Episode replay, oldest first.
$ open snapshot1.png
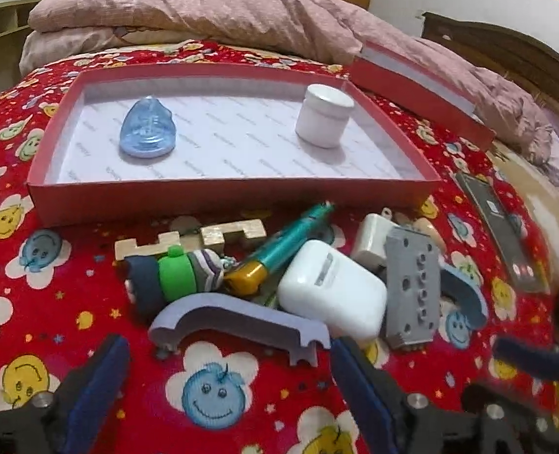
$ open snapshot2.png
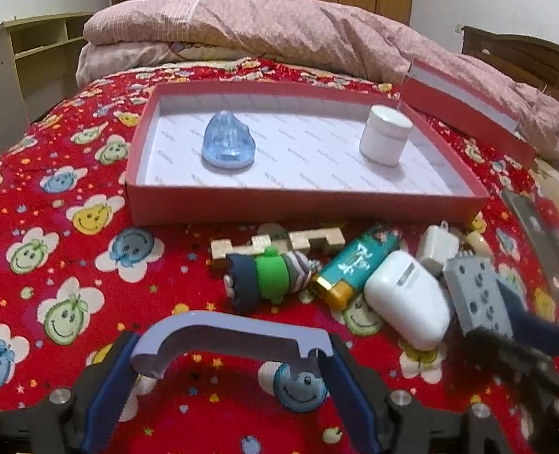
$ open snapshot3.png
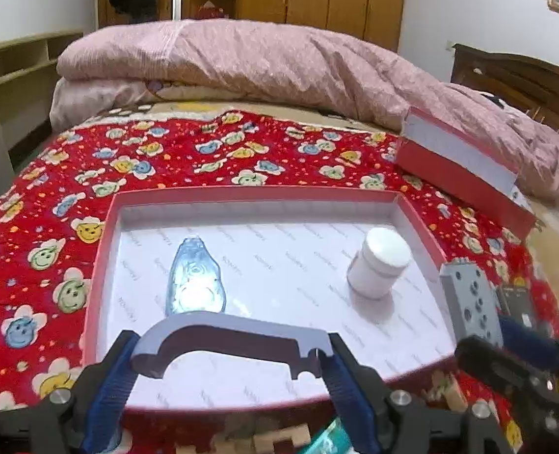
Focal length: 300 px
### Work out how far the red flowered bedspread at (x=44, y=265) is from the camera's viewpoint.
8 inches

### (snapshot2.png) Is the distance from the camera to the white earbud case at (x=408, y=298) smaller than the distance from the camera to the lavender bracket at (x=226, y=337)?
no

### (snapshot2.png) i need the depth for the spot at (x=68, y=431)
2 inches

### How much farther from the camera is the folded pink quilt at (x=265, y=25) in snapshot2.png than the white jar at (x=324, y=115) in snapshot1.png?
17 inches

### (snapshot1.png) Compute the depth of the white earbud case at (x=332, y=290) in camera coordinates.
5 inches

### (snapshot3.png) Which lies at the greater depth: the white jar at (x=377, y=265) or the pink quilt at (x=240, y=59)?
the pink quilt

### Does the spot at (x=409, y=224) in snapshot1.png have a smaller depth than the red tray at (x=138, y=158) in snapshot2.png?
no

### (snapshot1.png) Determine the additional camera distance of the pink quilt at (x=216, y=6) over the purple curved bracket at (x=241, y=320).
19 inches

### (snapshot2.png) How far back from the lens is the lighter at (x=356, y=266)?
6 inches

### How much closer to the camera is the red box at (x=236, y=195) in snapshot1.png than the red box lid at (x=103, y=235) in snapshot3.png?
1 inch

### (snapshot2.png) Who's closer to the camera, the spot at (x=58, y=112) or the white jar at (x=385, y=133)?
the white jar at (x=385, y=133)

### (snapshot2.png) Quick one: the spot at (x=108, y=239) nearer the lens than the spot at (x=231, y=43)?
yes

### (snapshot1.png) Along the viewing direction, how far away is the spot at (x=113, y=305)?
5 inches

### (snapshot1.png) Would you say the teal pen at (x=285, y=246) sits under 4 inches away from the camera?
no

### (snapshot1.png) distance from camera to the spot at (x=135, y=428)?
4 inches

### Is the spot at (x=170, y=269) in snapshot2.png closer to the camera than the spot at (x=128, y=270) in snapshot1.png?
no

